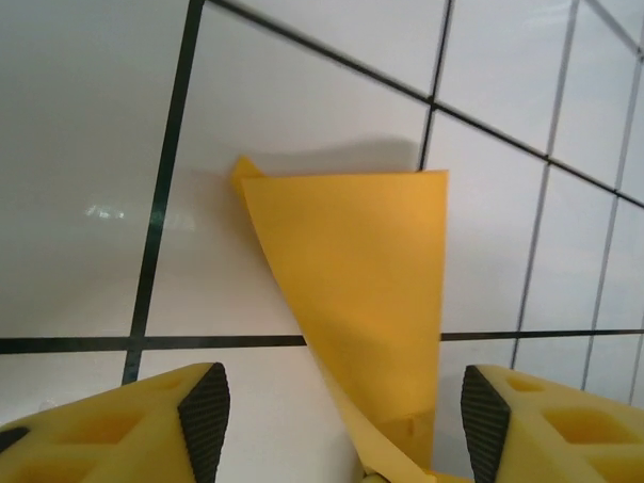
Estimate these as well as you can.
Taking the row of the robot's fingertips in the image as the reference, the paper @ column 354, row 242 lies above it.
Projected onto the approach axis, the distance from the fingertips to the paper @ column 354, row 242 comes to 0.068 meters.
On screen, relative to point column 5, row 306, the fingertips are lower.
